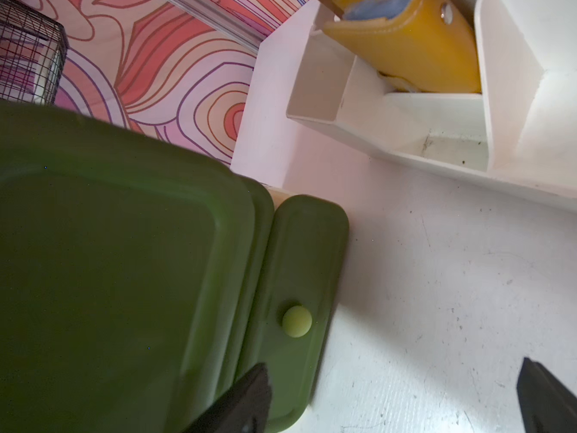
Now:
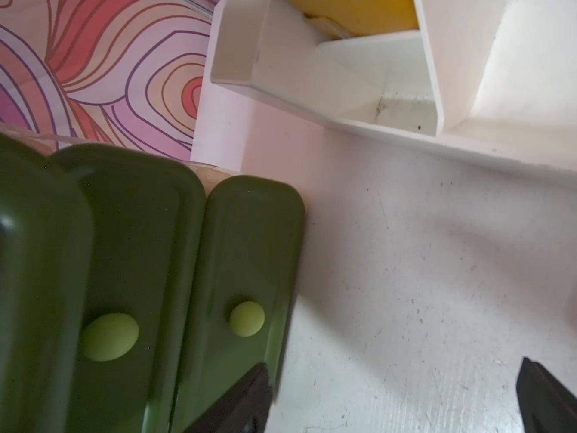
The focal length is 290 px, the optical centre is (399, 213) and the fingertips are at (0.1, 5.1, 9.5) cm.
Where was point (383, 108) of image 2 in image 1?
[430, 144]
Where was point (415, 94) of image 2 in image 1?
[460, 135]
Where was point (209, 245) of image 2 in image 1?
[273, 254]
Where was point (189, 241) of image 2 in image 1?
[258, 249]
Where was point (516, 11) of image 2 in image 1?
[551, 79]
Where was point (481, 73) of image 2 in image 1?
[522, 125]
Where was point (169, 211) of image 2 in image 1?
[245, 223]
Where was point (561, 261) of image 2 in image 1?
out of view
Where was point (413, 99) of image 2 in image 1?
[458, 138]
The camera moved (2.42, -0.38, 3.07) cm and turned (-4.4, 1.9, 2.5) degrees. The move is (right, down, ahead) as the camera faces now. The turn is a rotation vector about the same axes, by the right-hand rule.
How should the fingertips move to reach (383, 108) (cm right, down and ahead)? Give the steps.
Match in image 1: (430, 144)
Lens distortion: small
Corrected for the turn = (430, 144) rotated by (4.4, -1.9, -2.5) degrees = (417, 119)
Parallax in x = 417 − 383 = 34 px
Pixels from centre = 417 − 399 = 18 px
Depth = (focal length × move right − pixels from centre × move ahead) / parallax = (290 × 2.42 − 18 × 3.07) / 34 = (701.8 − 55.26) / 34 = 646.54 / 34 = 19.0 cm
Right of the camera ≈ -1.1 cm
Down from the camera ≈ -6.5 cm
From the fingertips = (right, down, depth) − fingertips = (-1.1, -6.5, 19.0) − (0.1, 5.1, 9.5) = (-1.2, -11.6, 9.5) cm
If I closed now, would that point be between the fingertips? no
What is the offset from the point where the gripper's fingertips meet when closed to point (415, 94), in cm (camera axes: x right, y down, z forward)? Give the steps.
Match in image 1: (460, 135)
Lens distortion: small
Corrected for the turn = (460, 135) rotated by (4.4, -1.9, -2.5) degrees = (447, 109)
Parallax in x = 447 − 415 = 32 px
Pixels from centre = 447 − 399 = 48 px
Depth = (focal length × move right − pixels from centre × move ahead) / parallax = (290 × 2.42 − 48 × 3.07) / 32 = (701.8 − 147.36) / 32 = 554.44 / 32 = 17.3 cm
Right of the camera ≈ 1.0 cm
Down from the camera ≈ -6.6 cm
From the fingertips = (right, down, depth) − fingertips = (1.0, -6.6, 17.3) − (0.1, 5.1, 9.5) = (0.9, -11.7, 7.8) cm
If I closed now, would that point be between the fingertips? no
